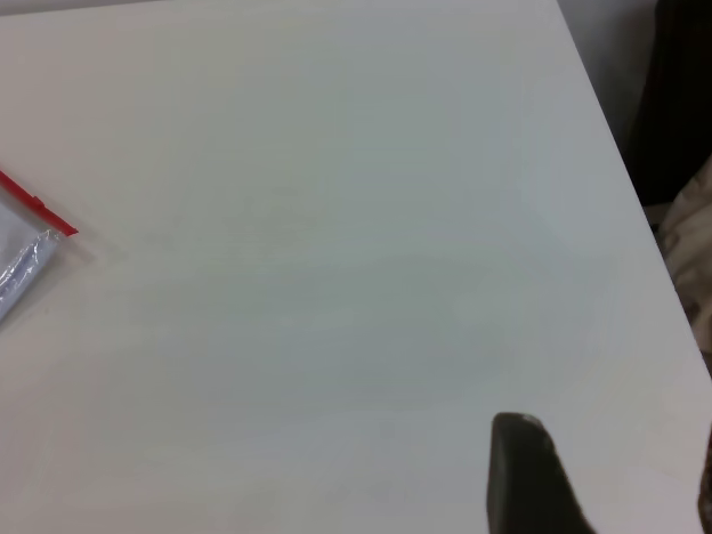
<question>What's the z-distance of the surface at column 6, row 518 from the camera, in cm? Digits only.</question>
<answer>42.4</answer>
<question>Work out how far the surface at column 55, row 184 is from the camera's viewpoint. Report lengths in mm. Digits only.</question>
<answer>566</answer>
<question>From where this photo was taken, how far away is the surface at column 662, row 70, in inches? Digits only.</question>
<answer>34.2</answer>
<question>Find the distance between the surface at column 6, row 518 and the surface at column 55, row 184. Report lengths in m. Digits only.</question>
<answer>0.264</answer>
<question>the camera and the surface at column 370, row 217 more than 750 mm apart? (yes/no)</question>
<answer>no</answer>
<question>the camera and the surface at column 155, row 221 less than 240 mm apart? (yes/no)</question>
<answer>no</answer>
